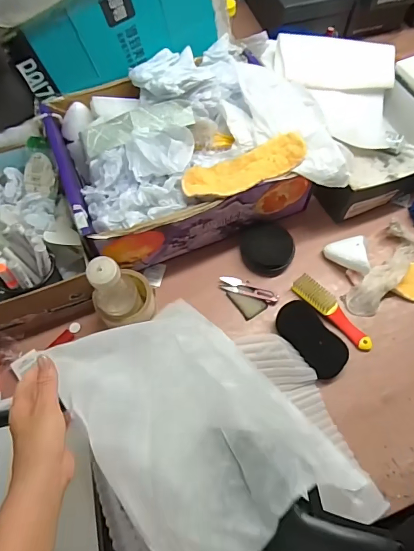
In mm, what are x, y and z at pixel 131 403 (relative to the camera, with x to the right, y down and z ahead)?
(-79, 133, 412)

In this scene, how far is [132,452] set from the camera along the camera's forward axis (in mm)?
370

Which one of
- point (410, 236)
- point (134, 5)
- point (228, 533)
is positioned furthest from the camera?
point (410, 236)

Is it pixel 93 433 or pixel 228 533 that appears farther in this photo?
pixel 93 433

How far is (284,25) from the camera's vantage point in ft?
3.005

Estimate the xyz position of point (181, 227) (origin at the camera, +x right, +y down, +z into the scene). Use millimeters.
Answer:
(-40, -75, 622)

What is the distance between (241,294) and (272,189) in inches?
7.15

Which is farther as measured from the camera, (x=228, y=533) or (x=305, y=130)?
(x=305, y=130)

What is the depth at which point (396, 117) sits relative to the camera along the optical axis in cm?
81.1

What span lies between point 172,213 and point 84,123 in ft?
0.908

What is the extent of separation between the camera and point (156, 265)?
70.4 centimetres

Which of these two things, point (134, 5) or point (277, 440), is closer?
point (277, 440)

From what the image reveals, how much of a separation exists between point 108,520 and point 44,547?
137 millimetres

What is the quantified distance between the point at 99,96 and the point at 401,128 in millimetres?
599

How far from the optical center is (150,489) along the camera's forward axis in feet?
1.119

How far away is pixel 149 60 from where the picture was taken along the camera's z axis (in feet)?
2.286

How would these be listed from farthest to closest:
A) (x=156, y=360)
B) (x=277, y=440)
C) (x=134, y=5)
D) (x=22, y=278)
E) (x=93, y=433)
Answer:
(x=134, y=5) > (x=22, y=278) > (x=156, y=360) > (x=93, y=433) > (x=277, y=440)

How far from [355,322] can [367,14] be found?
741 millimetres

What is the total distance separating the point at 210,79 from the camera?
25.89 inches

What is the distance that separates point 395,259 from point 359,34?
0.667 meters

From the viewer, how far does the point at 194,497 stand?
326 millimetres

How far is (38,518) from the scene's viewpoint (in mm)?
339

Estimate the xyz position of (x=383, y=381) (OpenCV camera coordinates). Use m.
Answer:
(0.273, 0.164, 0.610)
